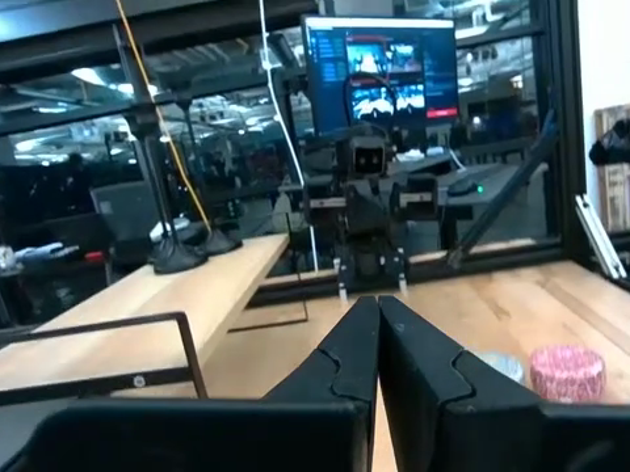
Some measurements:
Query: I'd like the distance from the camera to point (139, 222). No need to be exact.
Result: approx. 241 cm
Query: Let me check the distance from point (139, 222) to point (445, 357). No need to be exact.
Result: approx. 255 cm
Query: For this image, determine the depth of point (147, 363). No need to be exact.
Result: approx. 28 cm
